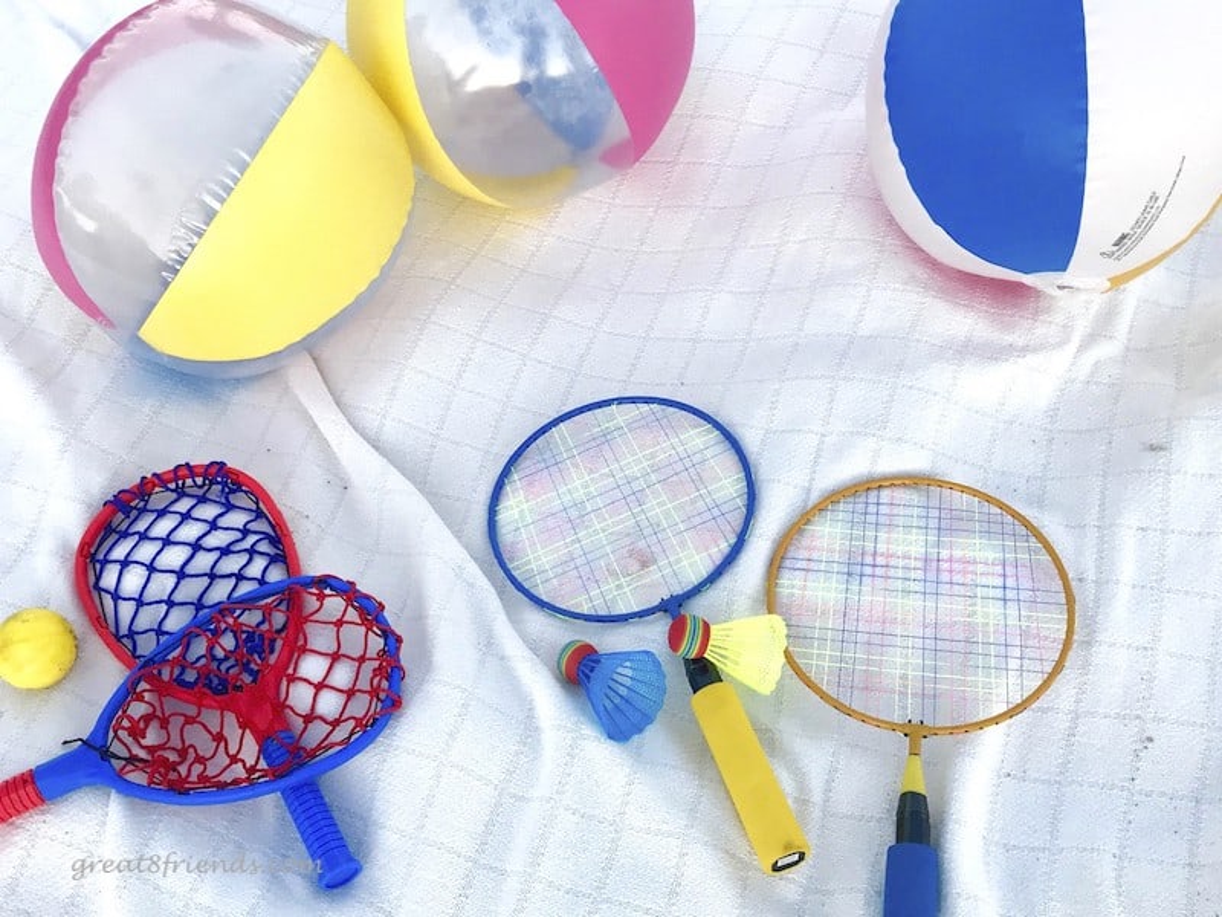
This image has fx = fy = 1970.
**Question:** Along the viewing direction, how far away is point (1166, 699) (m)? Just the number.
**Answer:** 1.312

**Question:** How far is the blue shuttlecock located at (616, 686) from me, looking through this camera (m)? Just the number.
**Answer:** 1.314

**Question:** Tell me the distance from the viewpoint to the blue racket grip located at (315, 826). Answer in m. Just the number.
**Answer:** 1.280

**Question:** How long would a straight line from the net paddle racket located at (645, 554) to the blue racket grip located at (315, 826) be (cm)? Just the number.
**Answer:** 30.3

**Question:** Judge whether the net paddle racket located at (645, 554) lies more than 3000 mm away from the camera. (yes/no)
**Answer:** No.

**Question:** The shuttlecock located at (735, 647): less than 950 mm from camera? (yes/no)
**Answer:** No.

